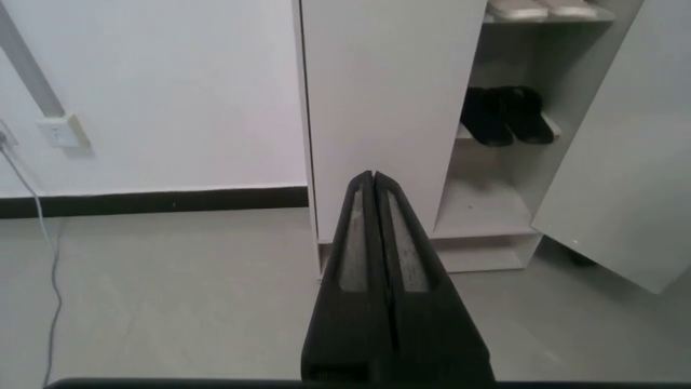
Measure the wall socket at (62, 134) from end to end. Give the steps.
Actual size ≈ 7.5 cm
Edges: (60, 117), (65, 147)
Size in the image = √((65 − 60)² + (147 − 117)²) = 30 px
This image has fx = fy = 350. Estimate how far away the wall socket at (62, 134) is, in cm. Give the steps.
Distance = focal length × actual size ÷ size in the image = 350 × 7.5 ÷ 30 = 87.5 cm
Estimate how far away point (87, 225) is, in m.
1.001
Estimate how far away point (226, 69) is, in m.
0.783
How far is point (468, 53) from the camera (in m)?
0.516
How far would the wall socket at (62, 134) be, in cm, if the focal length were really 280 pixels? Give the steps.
Distance = focal length × actual size ÷ size in the image = 280 × 7.5 ÷ 30 = 70.0 cm
